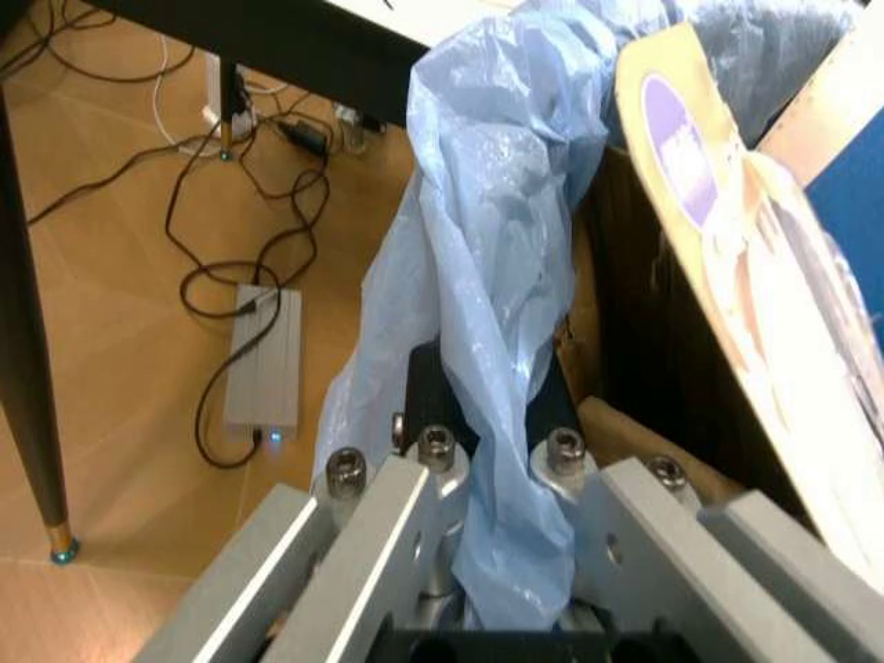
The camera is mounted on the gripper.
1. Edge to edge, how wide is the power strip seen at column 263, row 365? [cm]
Best guess: 12.9 centimetres.
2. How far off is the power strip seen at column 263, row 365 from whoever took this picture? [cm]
That's 89.5 centimetres.
